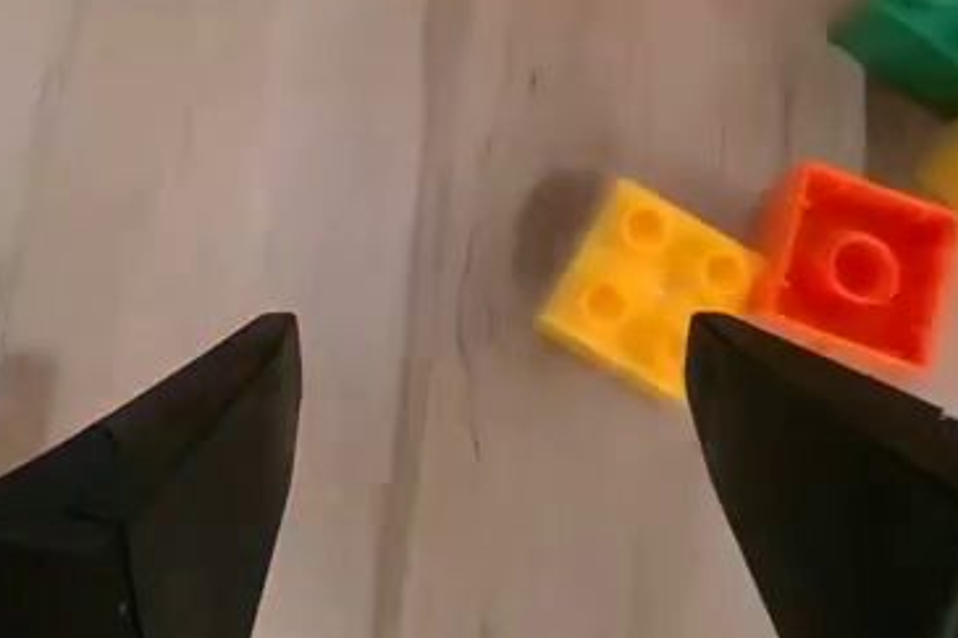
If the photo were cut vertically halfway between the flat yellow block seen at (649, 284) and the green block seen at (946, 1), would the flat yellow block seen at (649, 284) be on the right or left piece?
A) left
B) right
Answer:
A)
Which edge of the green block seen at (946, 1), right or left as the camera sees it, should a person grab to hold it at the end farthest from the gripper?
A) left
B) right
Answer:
B)
